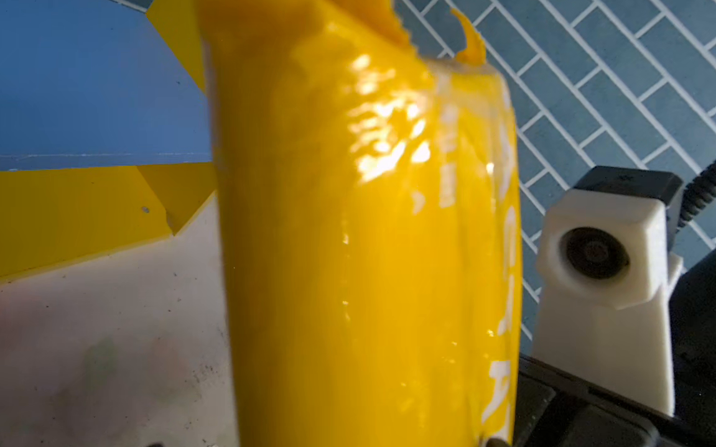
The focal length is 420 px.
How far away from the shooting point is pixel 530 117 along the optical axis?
24.18 inches

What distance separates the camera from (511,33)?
60.4 cm

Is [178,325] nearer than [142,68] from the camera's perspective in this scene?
No

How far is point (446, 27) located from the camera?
2.056ft

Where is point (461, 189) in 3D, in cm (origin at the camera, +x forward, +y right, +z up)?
(7.4, 1.8, 0.5)

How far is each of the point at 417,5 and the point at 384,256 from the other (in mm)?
656

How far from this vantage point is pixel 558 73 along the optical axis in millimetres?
596

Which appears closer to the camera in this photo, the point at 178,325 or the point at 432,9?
the point at 178,325

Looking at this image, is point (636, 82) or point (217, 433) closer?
point (217, 433)

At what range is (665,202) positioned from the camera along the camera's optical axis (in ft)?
0.445

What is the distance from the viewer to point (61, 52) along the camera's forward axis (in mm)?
304

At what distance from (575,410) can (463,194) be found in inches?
4.31

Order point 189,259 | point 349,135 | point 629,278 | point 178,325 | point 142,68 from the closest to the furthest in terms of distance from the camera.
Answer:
point 349,135 → point 629,278 → point 142,68 → point 178,325 → point 189,259

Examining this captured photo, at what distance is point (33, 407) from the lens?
0.917 ft

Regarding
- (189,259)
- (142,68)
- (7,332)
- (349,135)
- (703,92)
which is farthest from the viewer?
(703,92)

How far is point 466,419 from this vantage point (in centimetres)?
8.3

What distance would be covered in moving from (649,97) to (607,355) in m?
0.541

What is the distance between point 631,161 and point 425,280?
0.632 meters

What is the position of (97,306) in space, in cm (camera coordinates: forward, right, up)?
(36.3, -23.8, -7.0)

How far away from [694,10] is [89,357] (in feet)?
2.451

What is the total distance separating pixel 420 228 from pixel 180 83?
1.406 ft

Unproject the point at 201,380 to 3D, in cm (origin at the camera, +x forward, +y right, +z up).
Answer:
(40.6, -15.6, -14.6)

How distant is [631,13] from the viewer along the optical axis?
0.561m
